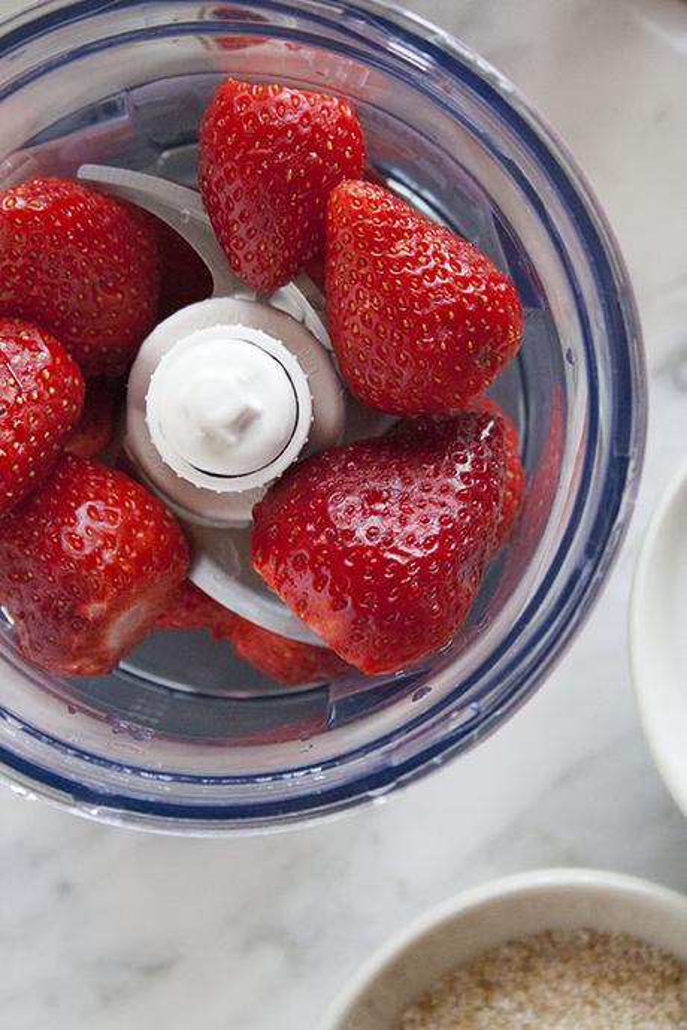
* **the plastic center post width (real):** 1 inch
